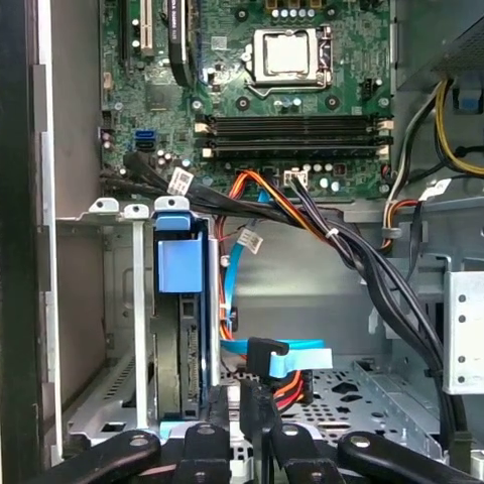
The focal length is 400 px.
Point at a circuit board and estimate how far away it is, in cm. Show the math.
Location: (143, 98)
Opposite edges: (103, 100), (390, 100)
Size in pixels = 390 − 103 = 287 px
Actual size ≈ 24.2 cm
Distance = focal length × actual size ÷ size in pixels = 400 × 24.2 ÷ 287 = 33.7 cm
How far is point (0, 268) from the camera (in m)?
0.184
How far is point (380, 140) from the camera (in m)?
0.321
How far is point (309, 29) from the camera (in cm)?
32.9
